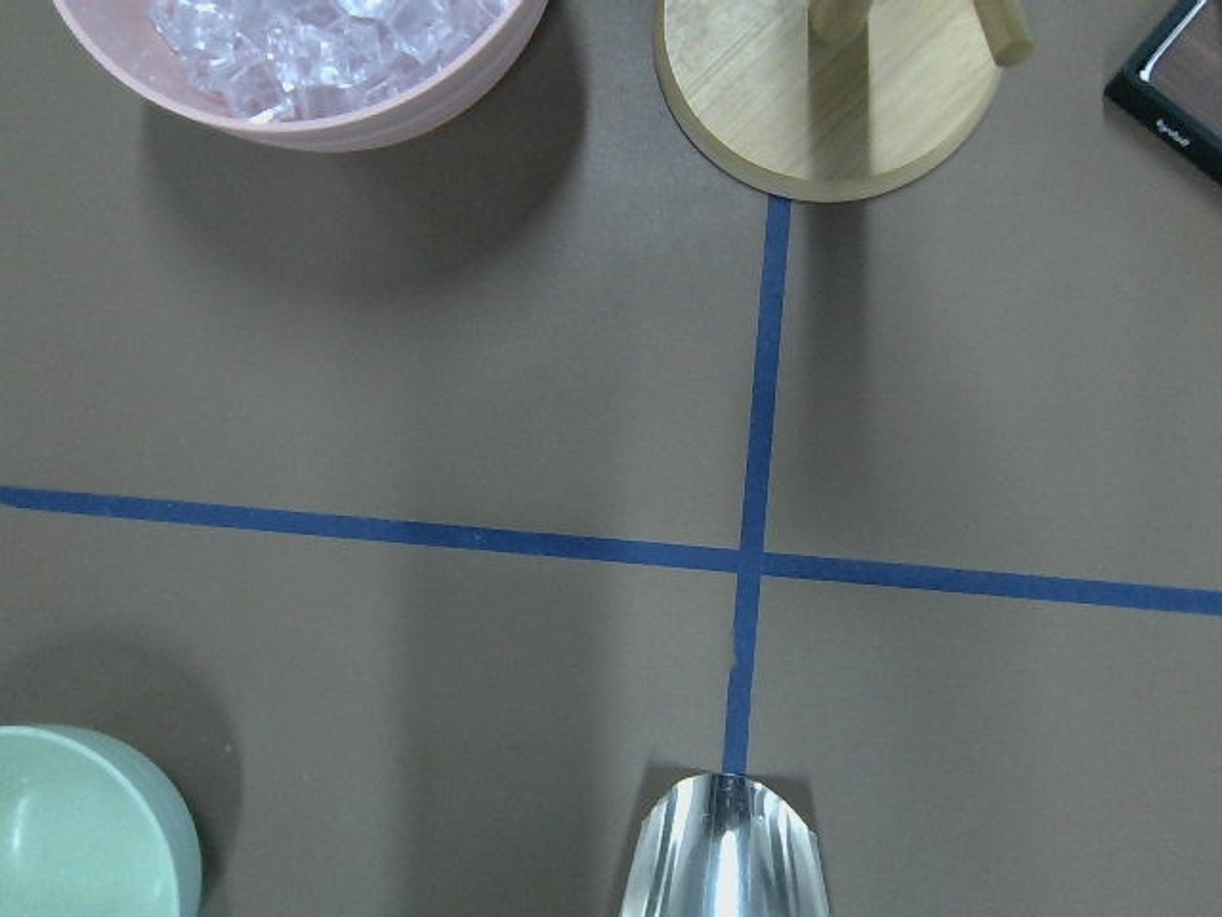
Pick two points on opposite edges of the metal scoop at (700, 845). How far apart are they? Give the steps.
Actual size ≈ 7.2 cm
Edges: (638, 845), (816, 845)
Size in the image = 816 − 638 = 178 px
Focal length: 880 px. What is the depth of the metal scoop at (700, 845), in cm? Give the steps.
Distance from the camera = focal length × actual size / size in the image = 880 × 7.2 / 178 = 35.6 cm
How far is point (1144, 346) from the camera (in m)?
0.37
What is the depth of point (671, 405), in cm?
38.2
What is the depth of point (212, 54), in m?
0.36
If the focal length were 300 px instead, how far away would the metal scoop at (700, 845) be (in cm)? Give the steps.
Distance from the camera = focal length × actual size / size in the image = 300 × 7.2 / 178 = 12.1 cm
